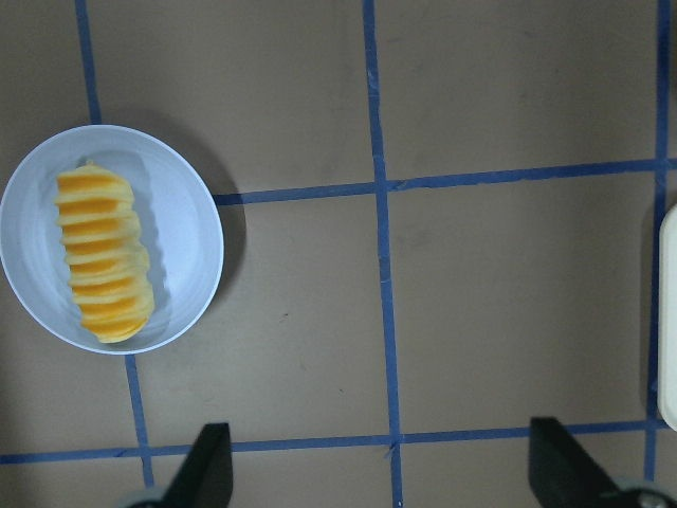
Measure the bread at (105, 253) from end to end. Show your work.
Actual size ≈ 15.4 cm
Endpoints: (88, 162), (121, 340)
Apparent size = √((121 - 88)² + (340 - 162)²) = 181 px
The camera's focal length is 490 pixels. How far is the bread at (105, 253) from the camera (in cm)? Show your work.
Depth = focal length · actual size / apparent size = 490 · 15.4 / 181 = 41.7 cm
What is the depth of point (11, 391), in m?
0.481
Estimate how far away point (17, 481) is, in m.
0.496
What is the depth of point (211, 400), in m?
0.472
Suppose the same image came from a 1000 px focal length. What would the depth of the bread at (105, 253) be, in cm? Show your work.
Depth = focal length · actual size / apparent size = 1000 · 15.4 / 181 = 85.1 cm
